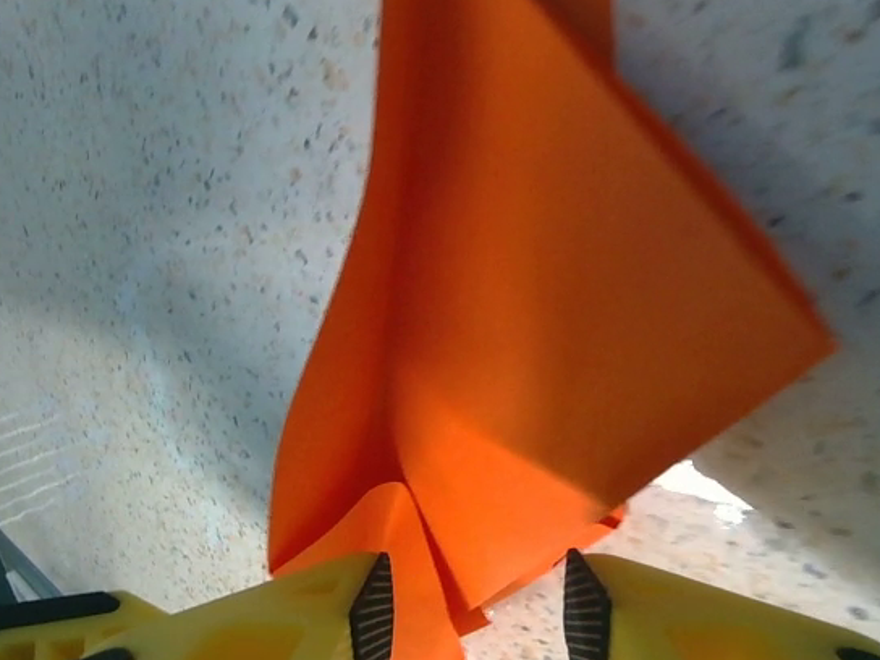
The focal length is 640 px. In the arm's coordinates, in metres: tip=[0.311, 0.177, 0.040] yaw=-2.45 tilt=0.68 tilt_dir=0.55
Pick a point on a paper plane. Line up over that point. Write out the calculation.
Paper plane: pixel (549, 325)
Going straight down, the gripper lands at: (559, 512)
Gap right in the image ≈ -0.005 m
Gap up in the image ≈ 0.034 m
Image right, in the arm's axes = (cos(yaw), sin(yaw)) = (cos(-2.45), sin(-2.45)) = (-0.770, -0.638)
Image up, in the arm's axes = (-sin(yaw), cos(yaw)) = (0.638, -0.770)
Move = gap right × image right + gap up × image up = -0.005 × (-0.770, -0.638) + 0.034 × (0.638, -0.770) = (0.026, -0.023) m
New position = tip + move = (0.311, 0.177) + (0.026, -0.023) = (0.337, 0.154) m
Distance to move = √(0.026² + (-0.023)²) = 0.035 m
Lined up already (within 0.02 m)? 0.035 ≥ 0.02, so no
